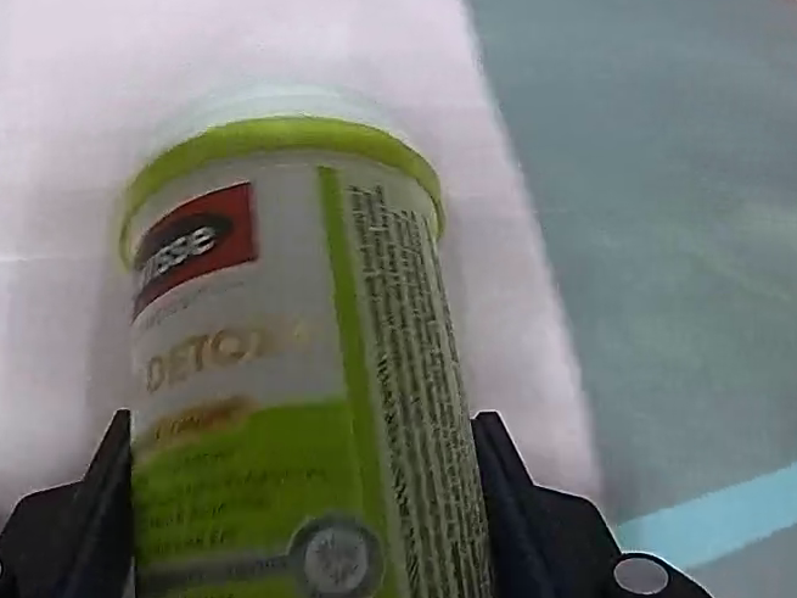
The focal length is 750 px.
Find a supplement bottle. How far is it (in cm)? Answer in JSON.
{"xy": [313, 431], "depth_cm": 9.3}
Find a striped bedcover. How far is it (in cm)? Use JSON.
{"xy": [629, 42], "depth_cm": 21.2}
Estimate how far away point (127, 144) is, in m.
0.164
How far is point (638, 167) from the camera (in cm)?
18.9
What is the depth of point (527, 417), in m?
0.150
